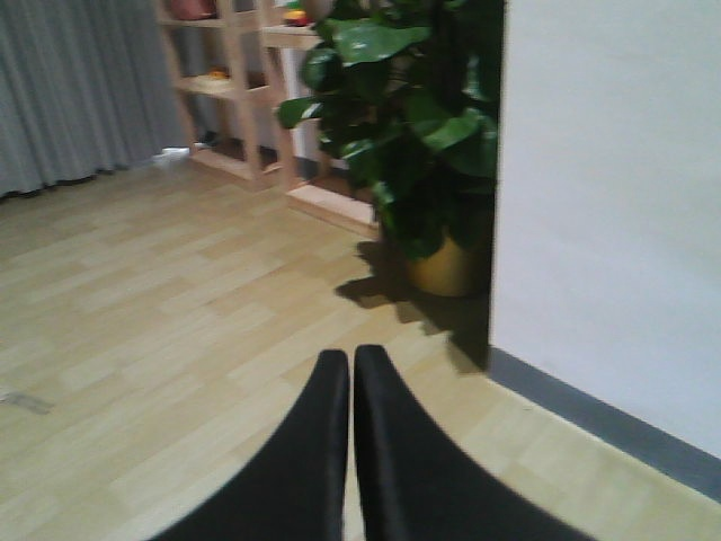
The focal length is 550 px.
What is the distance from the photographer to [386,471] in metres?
0.074

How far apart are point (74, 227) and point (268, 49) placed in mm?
1201

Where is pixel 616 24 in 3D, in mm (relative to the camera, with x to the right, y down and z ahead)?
(446, -368, 932)

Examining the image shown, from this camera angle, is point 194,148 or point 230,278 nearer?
point 230,278

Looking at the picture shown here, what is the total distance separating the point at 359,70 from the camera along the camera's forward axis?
4.677 ft

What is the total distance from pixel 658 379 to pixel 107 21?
3.032 meters

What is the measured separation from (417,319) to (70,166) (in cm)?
225.1

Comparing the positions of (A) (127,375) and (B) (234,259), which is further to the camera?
(B) (234,259)

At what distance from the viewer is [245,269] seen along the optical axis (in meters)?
2.136

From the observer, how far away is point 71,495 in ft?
4.113

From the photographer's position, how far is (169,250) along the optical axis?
2.314 meters

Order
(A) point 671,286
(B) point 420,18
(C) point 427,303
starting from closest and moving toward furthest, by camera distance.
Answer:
(A) point 671,286, (B) point 420,18, (C) point 427,303

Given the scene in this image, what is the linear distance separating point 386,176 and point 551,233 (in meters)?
0.507

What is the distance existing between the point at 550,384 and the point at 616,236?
1.513 feet

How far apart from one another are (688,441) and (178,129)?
309.3 cm

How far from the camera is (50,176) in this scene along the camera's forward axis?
9.841 ft

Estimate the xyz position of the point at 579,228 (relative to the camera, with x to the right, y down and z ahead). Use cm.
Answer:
(46.4, -3.7, 112.0)

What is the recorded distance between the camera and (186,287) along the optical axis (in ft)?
6.677

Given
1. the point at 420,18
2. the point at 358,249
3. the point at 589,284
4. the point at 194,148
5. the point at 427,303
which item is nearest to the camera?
the point at 589,284

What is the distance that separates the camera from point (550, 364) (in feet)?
4.328

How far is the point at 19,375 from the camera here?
5.386 feet

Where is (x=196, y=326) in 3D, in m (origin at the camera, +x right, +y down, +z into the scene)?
(-0.487, 0.259, 1.818)

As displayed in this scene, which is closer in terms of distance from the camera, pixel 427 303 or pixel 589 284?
pixel 589 284
